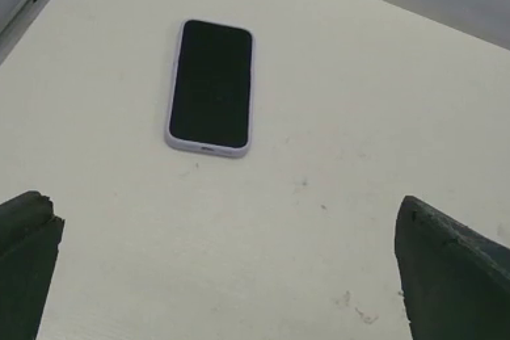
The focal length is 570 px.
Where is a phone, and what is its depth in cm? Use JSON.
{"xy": [210, 88], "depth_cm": 52.4}
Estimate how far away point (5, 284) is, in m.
0.117
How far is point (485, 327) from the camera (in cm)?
9.0
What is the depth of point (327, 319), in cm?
43.7
